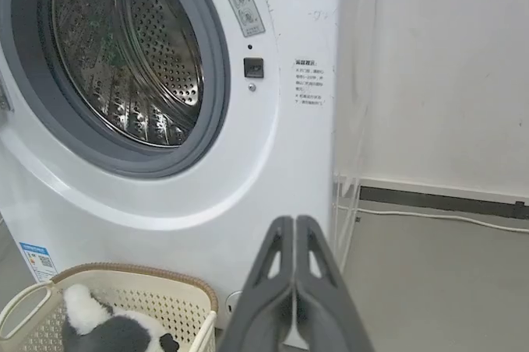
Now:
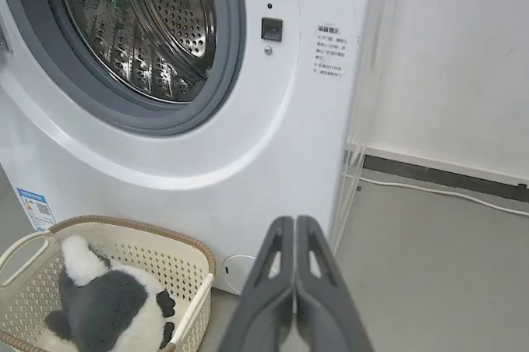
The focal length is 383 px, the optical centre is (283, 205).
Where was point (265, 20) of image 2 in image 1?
[246, 60]
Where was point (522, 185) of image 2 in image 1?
[520, 203]
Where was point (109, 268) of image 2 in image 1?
[111, 314]
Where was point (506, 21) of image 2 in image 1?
[479, 48]
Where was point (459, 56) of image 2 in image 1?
[440, 84]
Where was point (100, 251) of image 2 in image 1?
[102, 298]
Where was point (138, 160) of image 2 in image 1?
[136, 204]
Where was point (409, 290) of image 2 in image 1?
[417, 317]
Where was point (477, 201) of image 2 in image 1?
[476, 222]
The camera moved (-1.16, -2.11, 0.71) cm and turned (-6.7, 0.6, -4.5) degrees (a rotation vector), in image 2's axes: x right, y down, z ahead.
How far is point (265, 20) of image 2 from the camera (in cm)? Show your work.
Match in image 1: (246, 60)
Lens distortion: small
Corrected for the turn = (246, 60) rotated by (6.7, -0.6, 4.5) degrees = (254, 3)
Disparity in y = 3 - 20 = -17 px
Pixels from centre = 3 - 205 = -202 px
Depth = (focal length · move down - pixels from centre · move ahead) / disparity = (383 · (-2.11) - (-202) · 0.71) / (-17) = (-808.13 - (-143.42)) / (-17) = -664.71 / (-17) = 39.1 cm
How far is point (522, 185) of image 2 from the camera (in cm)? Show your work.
Match in image 1: (520, 203)
Lens distortion: small
Corrected for the turn = (520, 203) rotated by (6.7, -0.6, 4.5) degrees = (517, 177)
Disparity in y = 177 - 185 = -8 px, too small to triangulate
Depth ≈ 93.1 cm
